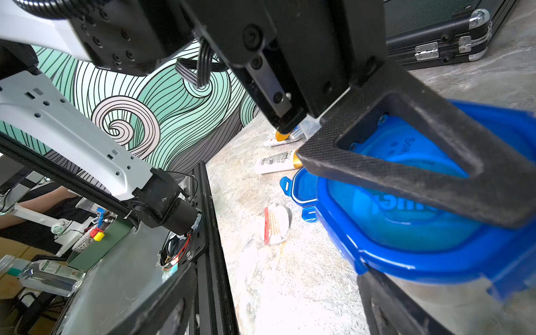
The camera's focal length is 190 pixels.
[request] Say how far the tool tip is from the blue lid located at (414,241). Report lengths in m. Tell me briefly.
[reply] approx 0.06 meters
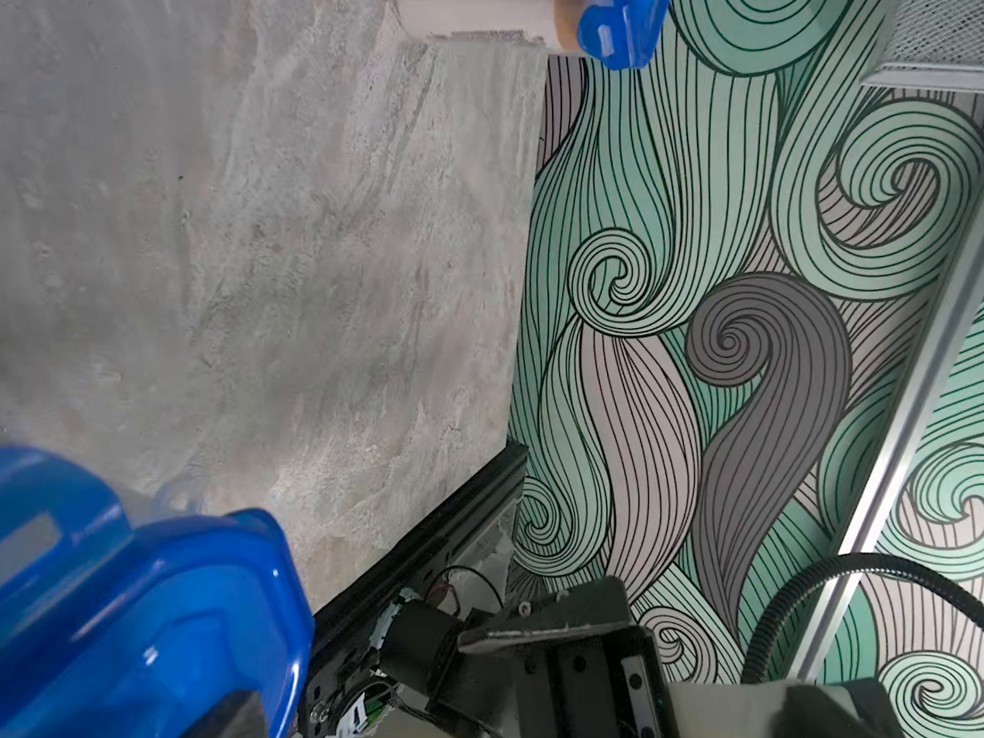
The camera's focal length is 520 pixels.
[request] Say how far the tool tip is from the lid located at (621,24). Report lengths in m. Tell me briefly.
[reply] approx 0.27 meters
